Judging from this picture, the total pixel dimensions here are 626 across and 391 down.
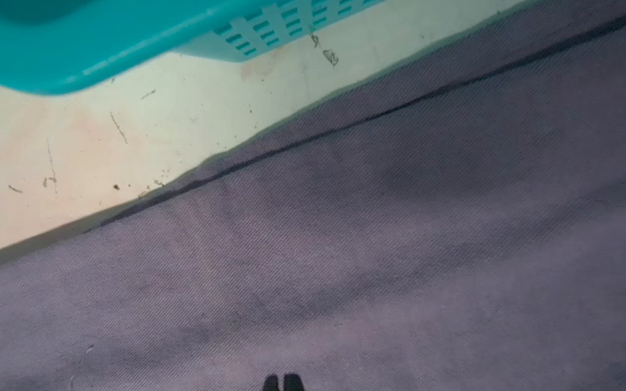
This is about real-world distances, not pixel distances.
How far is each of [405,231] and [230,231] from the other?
0.086 meters

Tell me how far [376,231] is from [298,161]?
49mm

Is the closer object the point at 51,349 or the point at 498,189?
the point at 498,189

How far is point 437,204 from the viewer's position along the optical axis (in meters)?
0.158

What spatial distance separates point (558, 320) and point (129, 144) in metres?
0.223

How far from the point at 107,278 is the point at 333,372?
0.436ft

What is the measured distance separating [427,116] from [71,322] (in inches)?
8.71

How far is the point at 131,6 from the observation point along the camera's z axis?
0.063 meters

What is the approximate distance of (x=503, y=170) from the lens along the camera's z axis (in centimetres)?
15.5

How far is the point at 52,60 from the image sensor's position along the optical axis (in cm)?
6.4

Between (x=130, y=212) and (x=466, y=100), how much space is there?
17.7cm

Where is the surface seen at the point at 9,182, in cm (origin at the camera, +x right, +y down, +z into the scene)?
(-18.4, -0.8, 17.7)

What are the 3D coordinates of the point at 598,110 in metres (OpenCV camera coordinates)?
(0.118, -0.034, 0.151)

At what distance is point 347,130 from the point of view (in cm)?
16.0

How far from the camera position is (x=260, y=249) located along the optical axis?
0.541ft

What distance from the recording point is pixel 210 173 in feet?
0.543

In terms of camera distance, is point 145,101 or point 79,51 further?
point 145,101

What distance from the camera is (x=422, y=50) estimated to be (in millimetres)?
157

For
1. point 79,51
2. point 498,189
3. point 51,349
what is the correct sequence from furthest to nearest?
point 51,349, point 498,189, point 79,51

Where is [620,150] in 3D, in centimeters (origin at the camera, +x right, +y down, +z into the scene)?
(12.7, -1.8, 15.1)

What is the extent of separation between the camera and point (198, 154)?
16.7 cm

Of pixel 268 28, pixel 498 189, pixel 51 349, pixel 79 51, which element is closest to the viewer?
pixel 79 51

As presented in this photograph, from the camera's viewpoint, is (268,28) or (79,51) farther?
(268,28)
